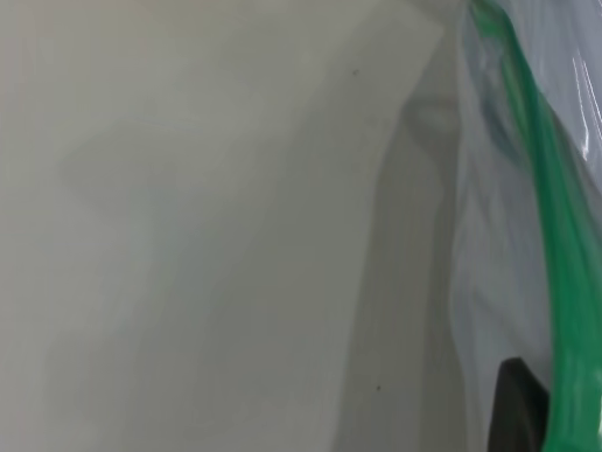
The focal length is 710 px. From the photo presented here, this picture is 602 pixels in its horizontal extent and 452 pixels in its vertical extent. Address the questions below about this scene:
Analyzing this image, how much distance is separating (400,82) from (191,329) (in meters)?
0.14

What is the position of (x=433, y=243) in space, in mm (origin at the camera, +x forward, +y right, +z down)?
(260, 48, 6)

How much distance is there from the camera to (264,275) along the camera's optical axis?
0.25 metres

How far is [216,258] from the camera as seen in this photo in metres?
0.25

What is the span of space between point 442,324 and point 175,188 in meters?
0.11

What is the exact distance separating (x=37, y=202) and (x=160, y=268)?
0.167 ft

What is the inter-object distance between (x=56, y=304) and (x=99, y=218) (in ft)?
0.11

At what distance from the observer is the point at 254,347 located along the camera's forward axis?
0.765 feet

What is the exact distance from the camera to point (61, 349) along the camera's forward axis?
0.23 metres

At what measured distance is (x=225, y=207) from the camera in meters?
0.26

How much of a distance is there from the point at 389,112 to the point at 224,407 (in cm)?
13.5

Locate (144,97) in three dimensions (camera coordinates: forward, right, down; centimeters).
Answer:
(28.1, -6.1, -5.0)

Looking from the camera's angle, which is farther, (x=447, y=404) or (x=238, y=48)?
(x=238, y=48)

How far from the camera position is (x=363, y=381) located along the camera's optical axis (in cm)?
23.1

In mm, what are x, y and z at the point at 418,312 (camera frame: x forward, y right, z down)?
(245, 40, 30)

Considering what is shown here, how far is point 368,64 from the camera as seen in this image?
11.83 inches

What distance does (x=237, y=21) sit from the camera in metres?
0.31

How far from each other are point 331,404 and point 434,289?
0.184 ft

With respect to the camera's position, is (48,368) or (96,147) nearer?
(48,368)

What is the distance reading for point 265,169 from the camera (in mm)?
269

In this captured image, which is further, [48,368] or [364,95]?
[364,95]
